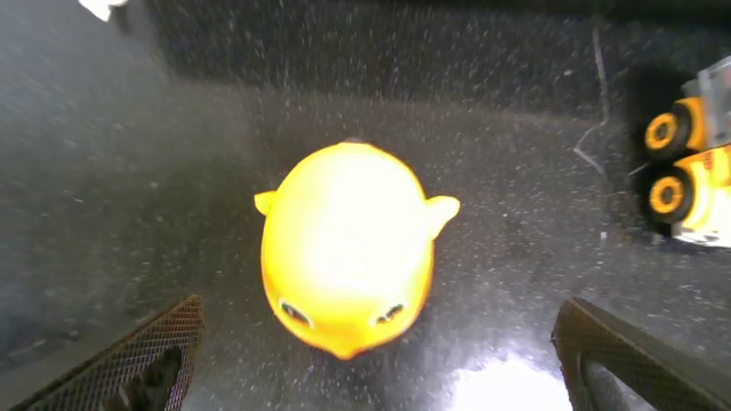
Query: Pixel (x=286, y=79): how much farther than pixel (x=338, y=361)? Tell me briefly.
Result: Depth difference is 5.4 centimeters.
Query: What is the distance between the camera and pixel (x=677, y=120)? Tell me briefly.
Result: It's roughly 22.4 centimeters from the lens.
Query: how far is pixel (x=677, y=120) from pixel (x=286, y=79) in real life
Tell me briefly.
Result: About 25.8 centimeters, straight-line.
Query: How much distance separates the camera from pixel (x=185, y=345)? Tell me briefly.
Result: Roughly 9.1 centimeters.
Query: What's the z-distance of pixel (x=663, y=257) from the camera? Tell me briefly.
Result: Estimated at 23.1 centimeters.
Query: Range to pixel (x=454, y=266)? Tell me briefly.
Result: Somewhere near 23.6 centimeters.
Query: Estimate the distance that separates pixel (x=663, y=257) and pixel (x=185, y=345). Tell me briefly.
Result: They're about 27.3 centimeters apart.
